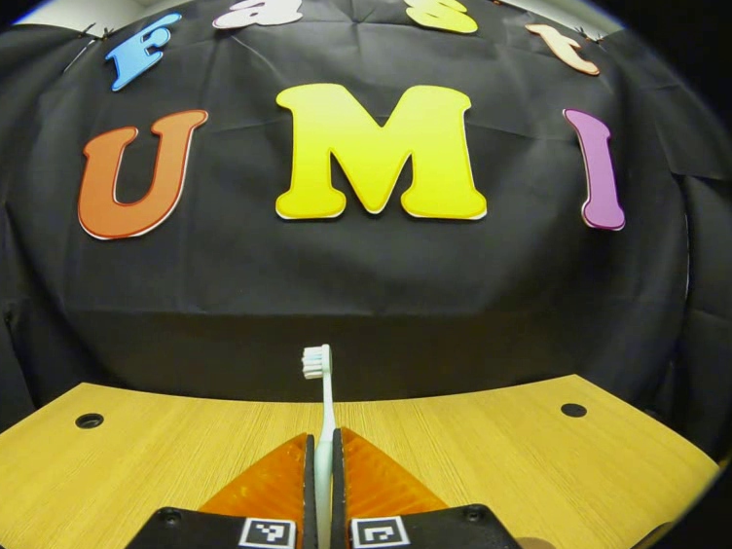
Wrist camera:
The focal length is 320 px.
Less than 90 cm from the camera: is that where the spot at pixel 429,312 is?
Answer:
yes
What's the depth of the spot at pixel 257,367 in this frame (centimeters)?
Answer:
38.4
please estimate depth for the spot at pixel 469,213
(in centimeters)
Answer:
37.5
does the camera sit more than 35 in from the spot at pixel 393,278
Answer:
no
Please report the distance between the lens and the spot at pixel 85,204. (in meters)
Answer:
0.321
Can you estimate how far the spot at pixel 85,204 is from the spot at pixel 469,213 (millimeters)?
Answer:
554
